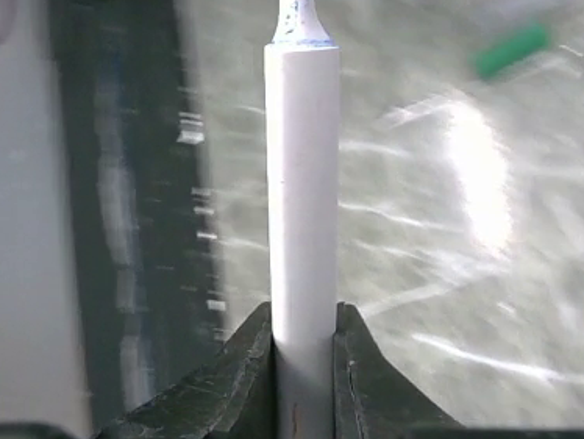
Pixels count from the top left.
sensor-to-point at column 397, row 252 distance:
10.7in
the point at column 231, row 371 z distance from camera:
4.0in
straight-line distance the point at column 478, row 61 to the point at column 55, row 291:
11.8in
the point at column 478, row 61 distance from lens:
10.1in
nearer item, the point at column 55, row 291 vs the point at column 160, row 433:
the point at column 160, row 433
